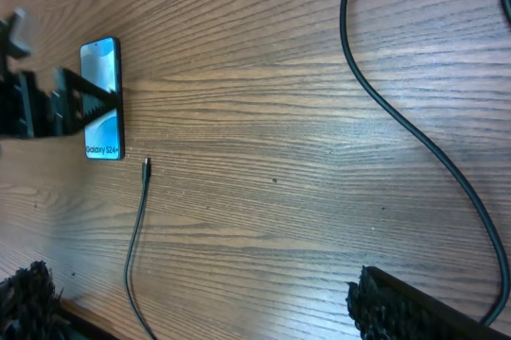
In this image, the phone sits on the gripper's left.
